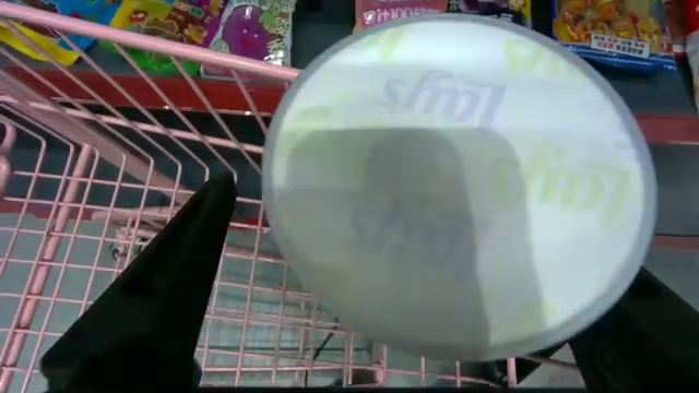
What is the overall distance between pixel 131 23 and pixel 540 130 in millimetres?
486

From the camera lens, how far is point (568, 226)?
0.069 m

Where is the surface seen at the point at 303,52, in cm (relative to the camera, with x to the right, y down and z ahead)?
(-6.0, -19.0, 44.3)

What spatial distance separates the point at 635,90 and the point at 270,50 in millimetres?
460

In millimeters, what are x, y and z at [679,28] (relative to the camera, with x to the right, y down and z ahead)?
(436, -234, 472)

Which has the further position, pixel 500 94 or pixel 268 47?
pixel 268 47

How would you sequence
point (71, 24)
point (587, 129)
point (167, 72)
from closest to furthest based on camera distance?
point (587, 129)
point (71, 24)
point (167, 72)

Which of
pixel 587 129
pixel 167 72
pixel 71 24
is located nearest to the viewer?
pixel 587 129

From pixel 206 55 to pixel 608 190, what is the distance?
168mm

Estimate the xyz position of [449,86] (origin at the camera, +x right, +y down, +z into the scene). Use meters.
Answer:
(0.023, -0.027, 0.083)

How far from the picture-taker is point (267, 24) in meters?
0.414

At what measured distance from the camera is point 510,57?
0.079 metres

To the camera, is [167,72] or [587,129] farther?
[167,72]

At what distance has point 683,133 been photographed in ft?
1.535

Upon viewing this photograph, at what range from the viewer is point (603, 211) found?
2.70 inches

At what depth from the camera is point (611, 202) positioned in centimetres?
6.9

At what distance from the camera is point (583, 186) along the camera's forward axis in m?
0.070

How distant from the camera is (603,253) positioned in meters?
0.067

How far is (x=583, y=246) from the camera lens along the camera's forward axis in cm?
6.7

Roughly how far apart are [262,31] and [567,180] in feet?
1.383

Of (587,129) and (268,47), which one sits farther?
(268,47)

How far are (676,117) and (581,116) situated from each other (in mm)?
536
